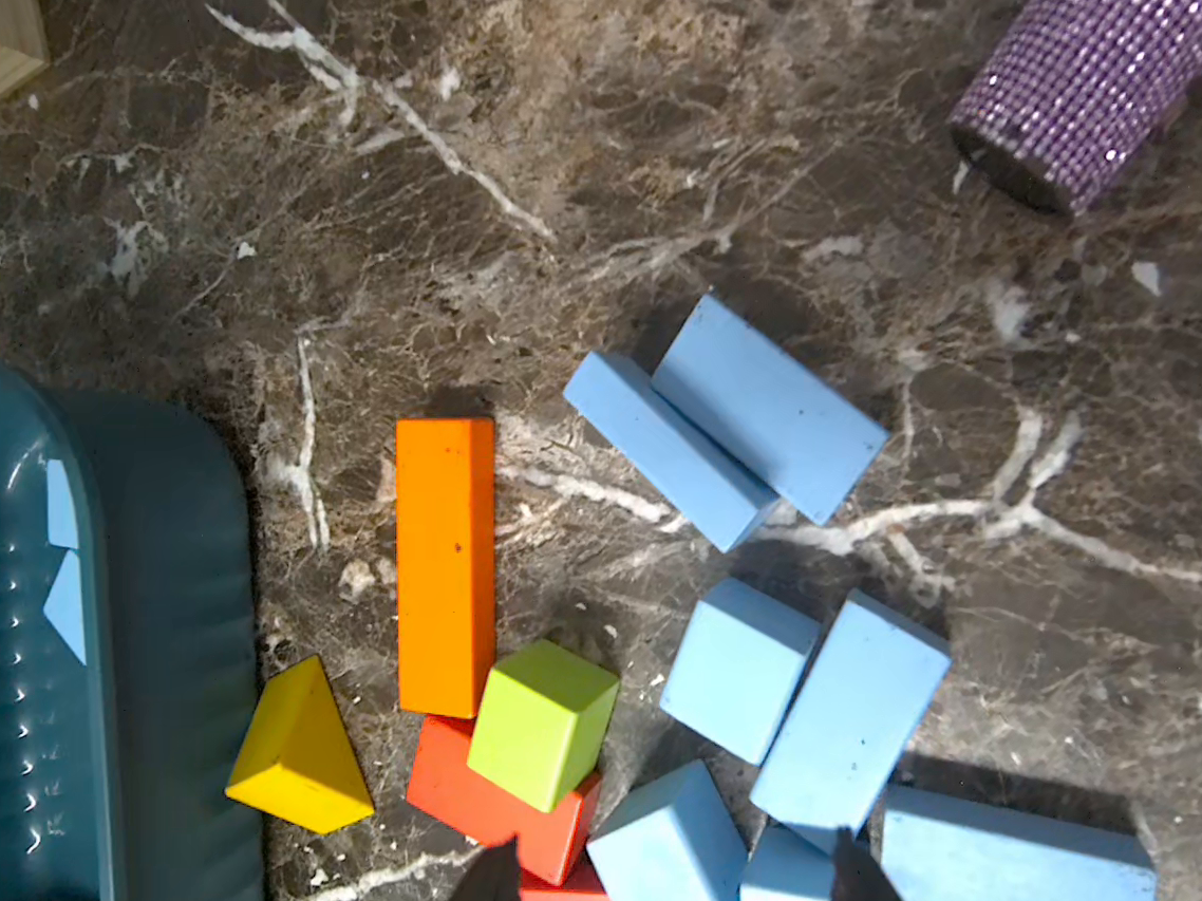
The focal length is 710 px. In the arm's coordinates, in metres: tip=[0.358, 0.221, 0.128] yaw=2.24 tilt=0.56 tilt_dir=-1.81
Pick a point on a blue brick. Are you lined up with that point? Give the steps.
Blue brick: at (751, 641)
Spot straight below the gripper: (796, 680)
Gap right in the image ≈ -0.011 m
Gap up in the image ≈ 0.009 m
Image right, in the arm's axes = (cos(yaw), sin(yaw)) = (cos(2.24), sin(2.24)) = (-0.620, 0.784)
Image up, in the arm's axes = (-sin(yaw), cos(yaw)) = (-0.784, -0.620)
Move = gap right × image right + gap up × image up = -0.011 × (-0.620, 0.784) + 0.009 × (-0.784, -0.620) = (0.000, -0.014) m
Target = tip + move = (0.358, 0.221) + (0.000, -0.014) = (0.358, 0.207) m
Distance to move = √(0.000² + (-0.014)²) = 0.014 m
Lined up (within 0.02 m)? 0.014 < 0.02, so yes
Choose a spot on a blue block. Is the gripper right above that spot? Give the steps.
Blue block: at (744, 390)
Spot straight below the gripper: (796, 680)
Gap right in the image ≈ -0.017 m
Gap up in the image ≈ 0.067 m
Image right, in the arm's axes = (cos(yaw), sin(yaw)) = (cos(2.24), sin(2.24)) = (-0.620, 0.784)
Image up, in the arm's axes = (-sin(yaw), cos(yaw)) = (-0.784, -0.620)
Move = gap right × image right + gap up × image up = -0.017 × (-0.620, 0.784) + 0.067 × (-0.784, -0.620) = (-0.042, -0.055) m
Target = tip + move = (0.358, 0.221) + (-0.042, -0.055) = (0.316, 0.166) m
Distance to move = √((-0.042)² + (-0.055)²) = 0.069 m
Lined up (within 0.02 m)? 0.069 ≥ 0.02, so no
